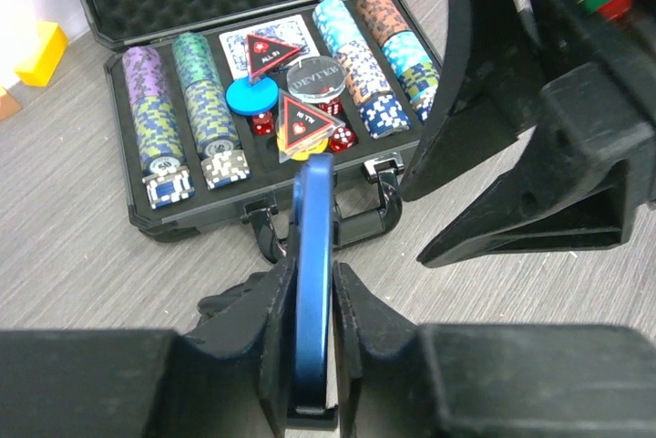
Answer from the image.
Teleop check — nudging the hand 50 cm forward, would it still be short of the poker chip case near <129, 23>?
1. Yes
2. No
2
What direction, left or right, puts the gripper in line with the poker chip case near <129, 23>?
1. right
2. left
2
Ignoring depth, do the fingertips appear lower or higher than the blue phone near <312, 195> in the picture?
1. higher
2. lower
2
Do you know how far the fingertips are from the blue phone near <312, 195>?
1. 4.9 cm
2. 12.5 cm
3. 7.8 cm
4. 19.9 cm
1
